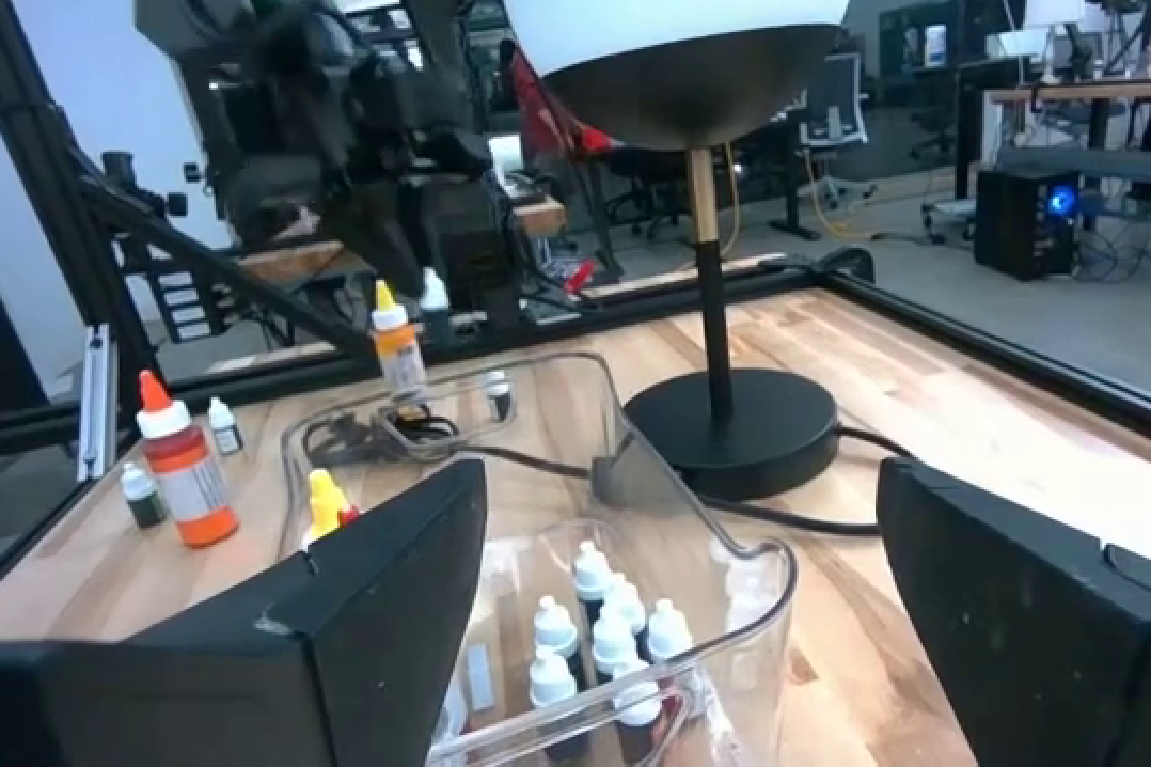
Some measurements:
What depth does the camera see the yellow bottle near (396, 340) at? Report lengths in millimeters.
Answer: In this image, the depth of the yellow bottle near (396, 340) is roughly 596 millimeters.
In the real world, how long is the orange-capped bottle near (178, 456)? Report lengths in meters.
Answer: The true length of the orange-capped bottle near (178, 456), not its pixel size, is 0.12 meters.
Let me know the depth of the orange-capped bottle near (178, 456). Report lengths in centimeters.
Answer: The depth of the orange-capped bottle near (178, 456) is 44 centimeters.
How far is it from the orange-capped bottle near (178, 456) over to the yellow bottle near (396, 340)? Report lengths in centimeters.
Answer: Measured point to point, the orange-capped bottle near (178, 456) and the yellow bottle near (396, 340) are 20 centimeters apart.
